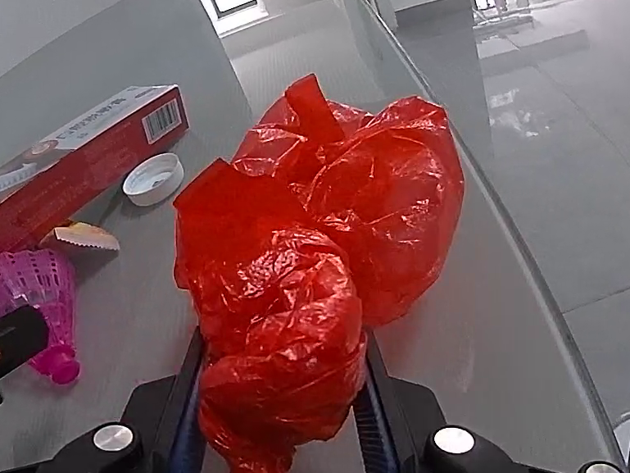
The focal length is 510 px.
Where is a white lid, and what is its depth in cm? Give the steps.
Location: (157, 178)
Edge pixels: (125, 194), (182, 166)
Size in pixels = √((182 − 125)² + (194 − 166)²) = 64 px
Actual size ≈ 4.1 cm
Distance from the camera = focal length × actual size / size in pixels = 510 × 4.1 / 64 = 32.7 cm
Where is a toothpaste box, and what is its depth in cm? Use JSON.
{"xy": [43, 185], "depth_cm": 26.7}
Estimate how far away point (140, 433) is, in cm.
7.8
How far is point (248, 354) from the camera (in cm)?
9.2
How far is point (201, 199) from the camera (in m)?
0.13
